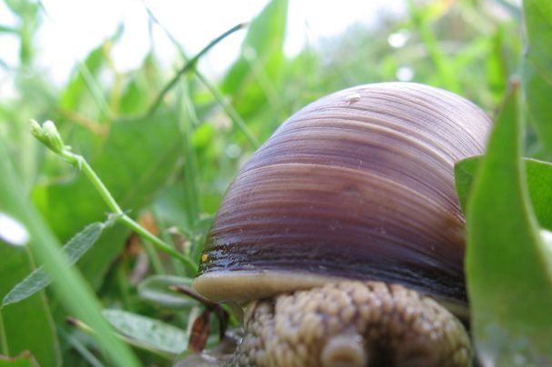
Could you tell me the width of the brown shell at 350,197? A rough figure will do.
37 mm.
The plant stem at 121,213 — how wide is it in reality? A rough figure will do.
1 mm.
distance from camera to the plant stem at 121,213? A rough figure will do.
123 mm.
